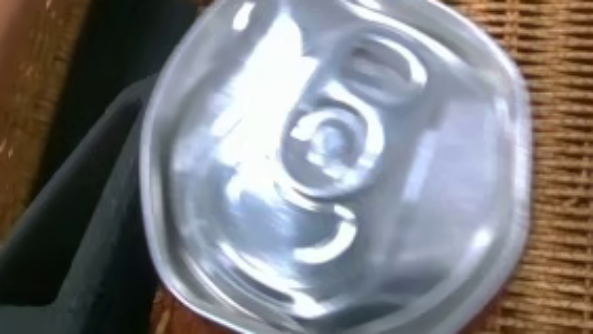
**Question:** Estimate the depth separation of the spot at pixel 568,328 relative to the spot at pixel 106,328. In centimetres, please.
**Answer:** 13.2

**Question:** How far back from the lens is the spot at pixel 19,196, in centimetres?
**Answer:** 26.5

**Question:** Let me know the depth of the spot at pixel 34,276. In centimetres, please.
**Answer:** 8.7

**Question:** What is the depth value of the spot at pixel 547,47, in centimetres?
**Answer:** 24.7

